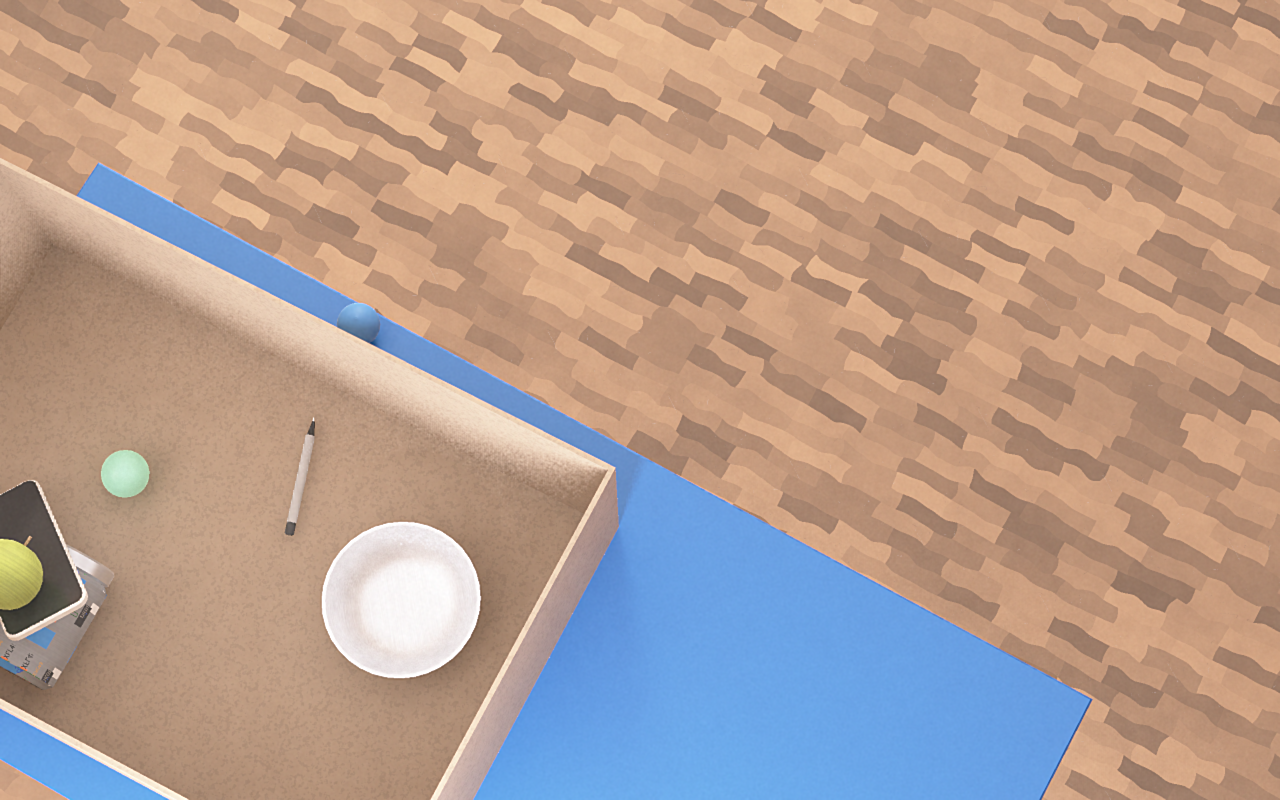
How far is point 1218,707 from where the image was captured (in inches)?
119.64

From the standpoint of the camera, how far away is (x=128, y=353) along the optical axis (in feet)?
7.442

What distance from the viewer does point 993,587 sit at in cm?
308.1

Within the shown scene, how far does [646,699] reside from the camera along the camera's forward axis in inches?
85.92

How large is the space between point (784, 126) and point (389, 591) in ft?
4.093

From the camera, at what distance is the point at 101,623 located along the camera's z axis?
7.218ft

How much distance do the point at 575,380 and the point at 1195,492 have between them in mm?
802

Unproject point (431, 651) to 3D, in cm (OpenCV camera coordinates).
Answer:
(-18.5, 22.4, 218.1)

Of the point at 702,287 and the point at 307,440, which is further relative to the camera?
the point at 702,287

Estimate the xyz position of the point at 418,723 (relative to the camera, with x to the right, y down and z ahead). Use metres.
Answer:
(-0.196, 0.287, 2.174)

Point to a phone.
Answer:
[53,556]

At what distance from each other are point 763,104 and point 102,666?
139.8 cm

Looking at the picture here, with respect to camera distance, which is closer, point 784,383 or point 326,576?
point 326,576

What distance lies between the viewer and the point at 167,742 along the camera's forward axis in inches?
85.47

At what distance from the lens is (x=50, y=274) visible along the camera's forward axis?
2290mm

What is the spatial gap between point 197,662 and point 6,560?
0.211 m

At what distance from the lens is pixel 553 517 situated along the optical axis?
7.298 feet

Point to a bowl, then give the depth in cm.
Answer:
(401, 600), 220.0 cm
